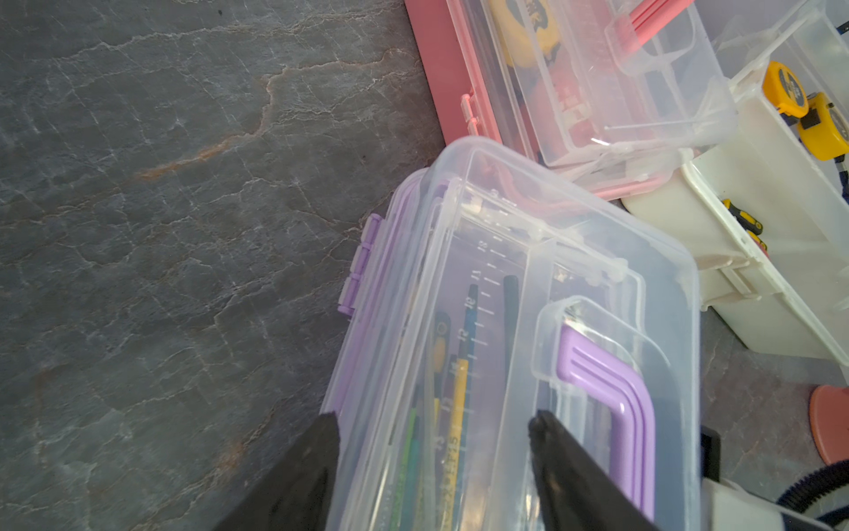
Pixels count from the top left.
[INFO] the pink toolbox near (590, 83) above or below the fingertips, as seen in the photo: above
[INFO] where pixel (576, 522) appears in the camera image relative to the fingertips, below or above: below
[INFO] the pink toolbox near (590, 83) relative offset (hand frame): 9.4 centimetres to the right / 9.6 centimetres up / 13.4 centimetres forward
